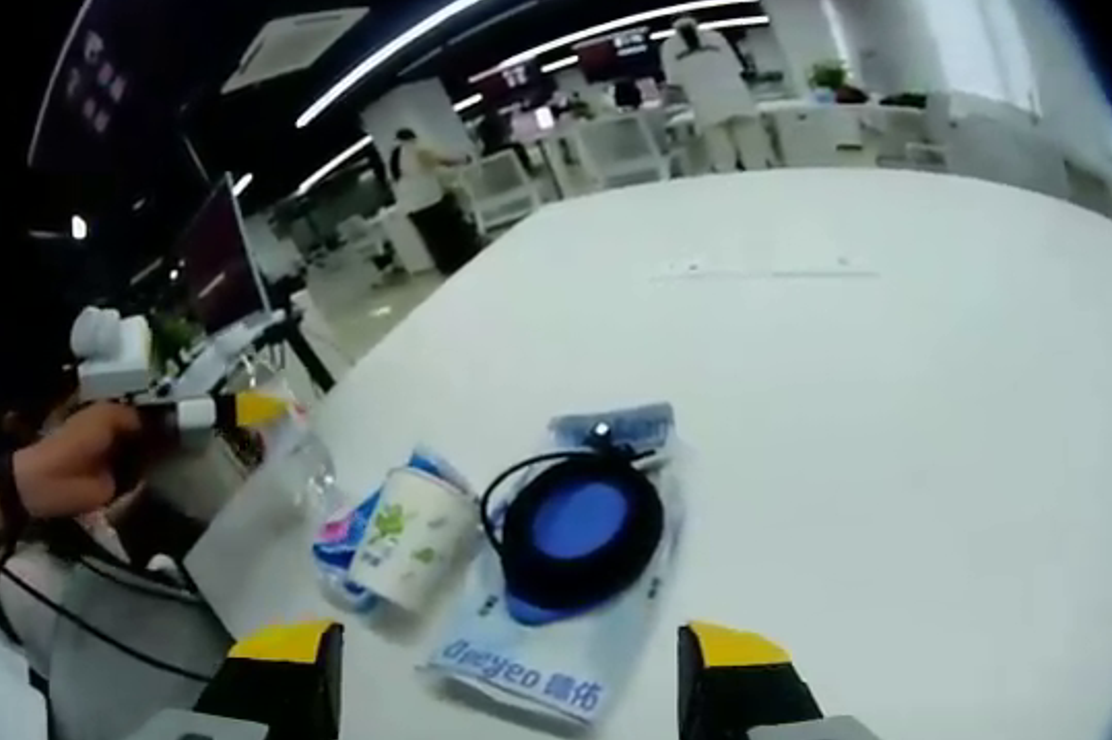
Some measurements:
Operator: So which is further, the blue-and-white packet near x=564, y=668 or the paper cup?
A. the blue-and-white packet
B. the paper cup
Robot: B. the paper cup
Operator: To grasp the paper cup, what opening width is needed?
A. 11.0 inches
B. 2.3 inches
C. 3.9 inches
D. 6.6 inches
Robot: B. 2.3 inches
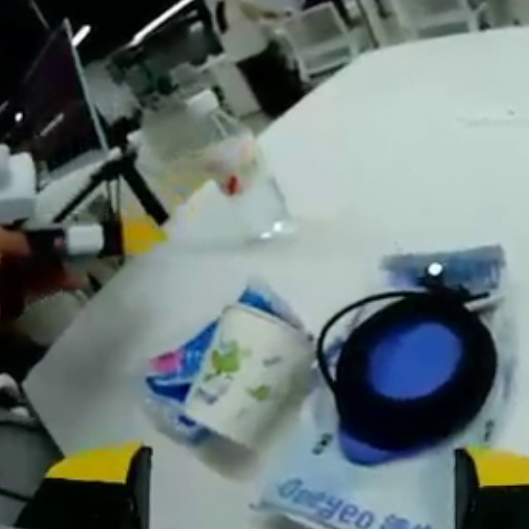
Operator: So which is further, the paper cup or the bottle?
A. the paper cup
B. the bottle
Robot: B. the bottle
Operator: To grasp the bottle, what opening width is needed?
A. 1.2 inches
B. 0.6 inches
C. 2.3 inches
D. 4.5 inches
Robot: C. 2.3 inches
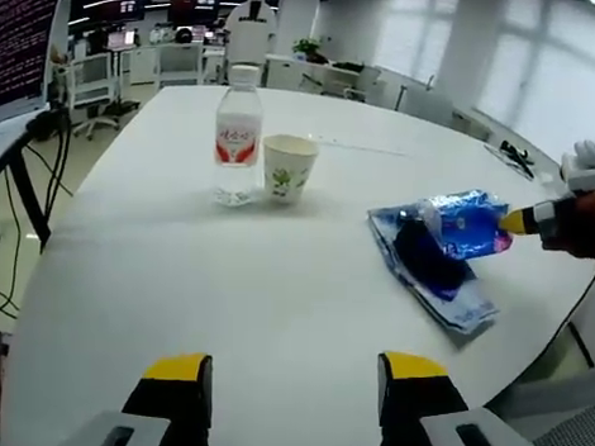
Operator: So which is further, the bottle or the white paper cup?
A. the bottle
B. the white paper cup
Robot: B. the white paper cup
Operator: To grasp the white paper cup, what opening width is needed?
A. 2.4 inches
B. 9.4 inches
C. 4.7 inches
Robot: A. 2.4 inches
